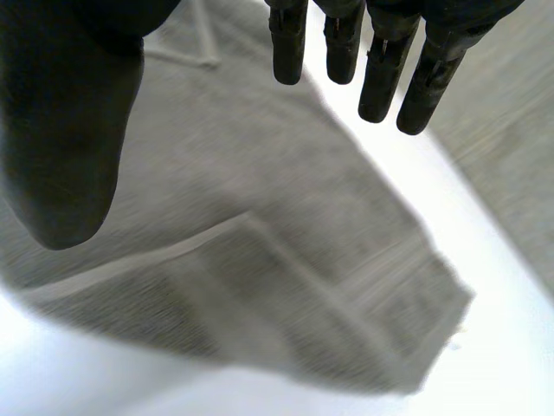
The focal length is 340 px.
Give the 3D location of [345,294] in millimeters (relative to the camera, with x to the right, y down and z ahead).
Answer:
(61, 76, 291)

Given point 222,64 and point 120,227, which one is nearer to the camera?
point 120,227

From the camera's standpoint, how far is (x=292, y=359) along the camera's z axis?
23.6cm

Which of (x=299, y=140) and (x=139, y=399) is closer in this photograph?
(x=139, y=399)

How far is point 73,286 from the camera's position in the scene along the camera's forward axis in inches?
7.60

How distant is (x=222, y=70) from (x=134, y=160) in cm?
17.4

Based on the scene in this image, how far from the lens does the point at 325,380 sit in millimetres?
239

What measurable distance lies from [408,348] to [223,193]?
0.206 m

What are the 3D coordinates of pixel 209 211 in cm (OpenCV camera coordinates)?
(-5.1, 0.5, 27.0)

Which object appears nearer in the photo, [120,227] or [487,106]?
[120,227]

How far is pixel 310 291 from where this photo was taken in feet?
0.903

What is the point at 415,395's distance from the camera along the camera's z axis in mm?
271

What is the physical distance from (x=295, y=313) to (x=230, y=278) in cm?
5.6

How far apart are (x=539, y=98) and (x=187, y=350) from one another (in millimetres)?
663

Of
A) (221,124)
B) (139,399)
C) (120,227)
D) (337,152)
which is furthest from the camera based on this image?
(337,152)

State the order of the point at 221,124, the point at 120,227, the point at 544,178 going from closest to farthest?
the point at 120,227, the point at 221,124, the point at 544,178

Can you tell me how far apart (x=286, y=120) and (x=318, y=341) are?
0.248 metres

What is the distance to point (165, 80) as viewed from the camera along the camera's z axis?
1.067ft

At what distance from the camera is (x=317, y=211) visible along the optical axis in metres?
0.338

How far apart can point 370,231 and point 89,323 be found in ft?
0.895

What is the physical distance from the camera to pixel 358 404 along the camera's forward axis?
0.788 ft

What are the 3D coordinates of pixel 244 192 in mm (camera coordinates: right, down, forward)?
(-26, -11, 300)

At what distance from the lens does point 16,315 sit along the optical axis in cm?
17.3
